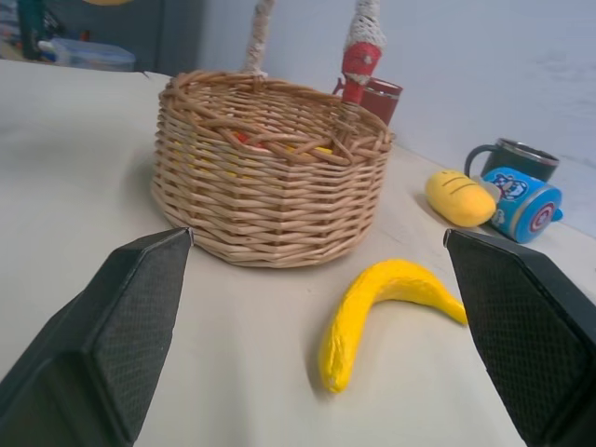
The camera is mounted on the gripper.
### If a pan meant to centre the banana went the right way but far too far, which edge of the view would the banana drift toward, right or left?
left

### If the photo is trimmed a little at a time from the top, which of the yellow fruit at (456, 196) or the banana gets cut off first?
the yellow fruit

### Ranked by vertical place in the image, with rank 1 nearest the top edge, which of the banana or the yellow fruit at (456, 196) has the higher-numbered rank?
the banana

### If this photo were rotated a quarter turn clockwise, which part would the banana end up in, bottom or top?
bottom

